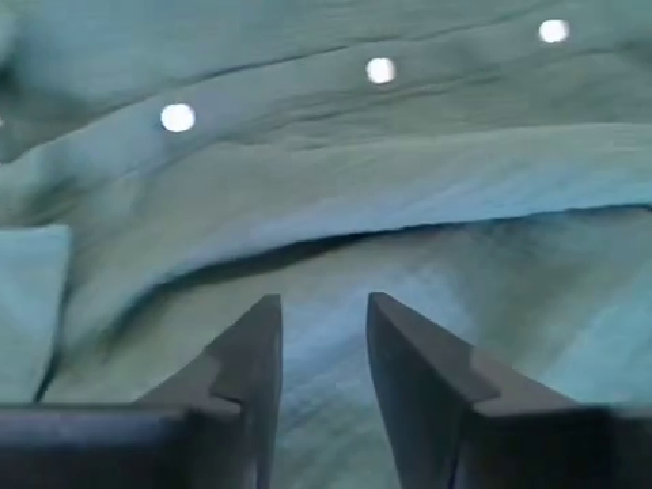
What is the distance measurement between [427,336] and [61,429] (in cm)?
6.2

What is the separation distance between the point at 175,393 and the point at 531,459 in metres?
0.043

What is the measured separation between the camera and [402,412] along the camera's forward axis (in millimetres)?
85

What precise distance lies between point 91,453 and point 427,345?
5.6 cm

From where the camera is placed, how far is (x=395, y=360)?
8.6cm

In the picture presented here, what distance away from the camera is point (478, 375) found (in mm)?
66

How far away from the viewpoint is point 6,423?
3.1 cm

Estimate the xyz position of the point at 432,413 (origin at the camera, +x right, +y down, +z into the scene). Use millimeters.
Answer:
(17, 27, 72)

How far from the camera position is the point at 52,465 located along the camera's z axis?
1.28 inches

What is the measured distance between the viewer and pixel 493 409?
0.187 ft

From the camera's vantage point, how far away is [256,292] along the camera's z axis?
0.521ft

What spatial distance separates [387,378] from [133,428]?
2.61 inches

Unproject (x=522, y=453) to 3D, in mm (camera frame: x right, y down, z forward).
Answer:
(22, 23, 50)

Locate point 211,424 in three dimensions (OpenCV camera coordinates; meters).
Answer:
(-0.011, 0.017, 0.040)

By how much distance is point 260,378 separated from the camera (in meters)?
0.066

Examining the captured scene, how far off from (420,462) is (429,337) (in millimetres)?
22

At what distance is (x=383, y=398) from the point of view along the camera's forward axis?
0.312 feet

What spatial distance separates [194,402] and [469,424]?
0.121 feet
